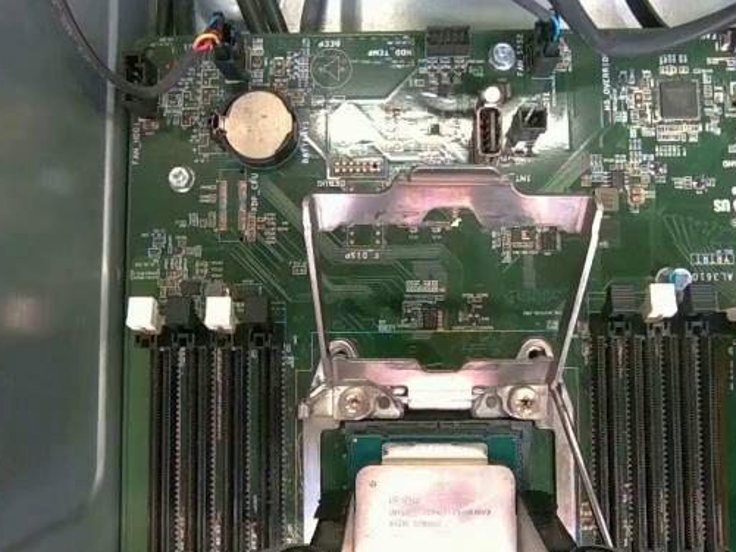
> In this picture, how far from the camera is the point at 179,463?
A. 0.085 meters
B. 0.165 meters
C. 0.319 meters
B.
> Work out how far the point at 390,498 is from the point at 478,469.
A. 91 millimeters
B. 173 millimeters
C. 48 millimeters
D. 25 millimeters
D.
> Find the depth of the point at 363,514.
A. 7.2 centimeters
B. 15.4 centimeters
B.
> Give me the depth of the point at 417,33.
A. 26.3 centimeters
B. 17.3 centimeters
B.
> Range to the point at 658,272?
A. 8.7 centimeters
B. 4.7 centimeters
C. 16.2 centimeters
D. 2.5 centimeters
C.
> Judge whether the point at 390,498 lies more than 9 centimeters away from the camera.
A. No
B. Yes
B.
